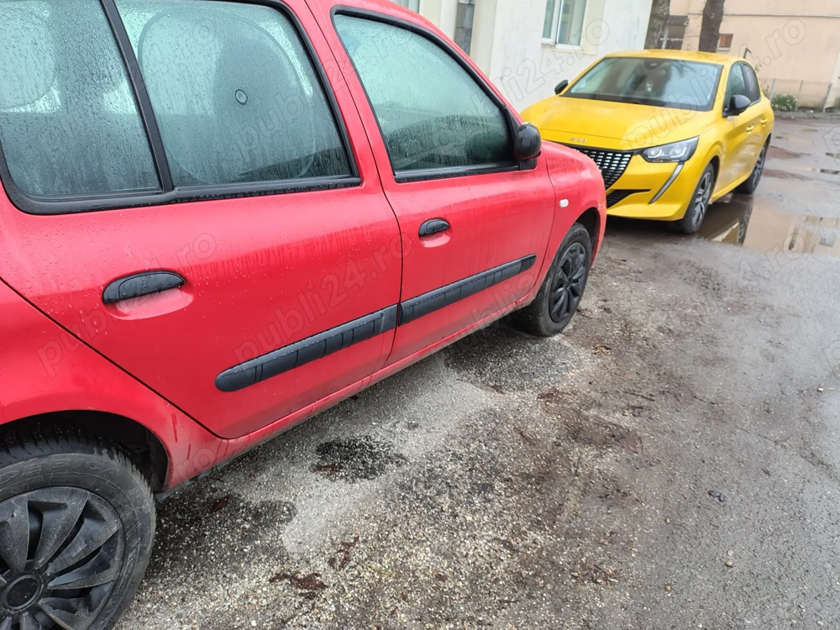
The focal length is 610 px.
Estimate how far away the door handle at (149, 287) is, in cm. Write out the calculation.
Opposite edges: (102, 295), (182, 277)
Actual size ~ 15.5 cm
Apparent size = sqrt((182 - 102)**2 + (295 - 277)**2) = 82 px
Distance = focal length * actual size / apparent size = 610 * 15.5 / 82 = 115.3 cm
